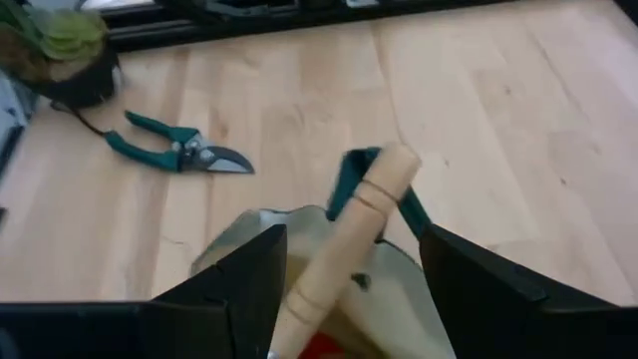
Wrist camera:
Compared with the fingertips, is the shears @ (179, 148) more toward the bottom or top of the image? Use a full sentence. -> The shears @ (179, 148) is nearer the top of the image than the fingertips.
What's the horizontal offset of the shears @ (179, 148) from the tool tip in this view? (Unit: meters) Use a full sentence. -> Lining my fingers up with the shears @ (179, 148) takes a sideways move of 0.153 m left.
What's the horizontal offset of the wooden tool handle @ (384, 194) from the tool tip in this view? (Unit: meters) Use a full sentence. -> Lining my fingers up with the wooden tool handle @ (384, 194) takes a sideways move of 0.014 m right.
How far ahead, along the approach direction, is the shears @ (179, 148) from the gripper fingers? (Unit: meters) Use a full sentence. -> Measured along the approach axis, the fingertips are short of the shears @ (179, 148) by 0.219 m.
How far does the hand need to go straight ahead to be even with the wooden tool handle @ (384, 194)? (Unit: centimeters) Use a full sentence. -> Counting only the direction the gripper points, the wooden tool handle @ (384, 194) is ahead of the jaw tips by 1.7 cm.
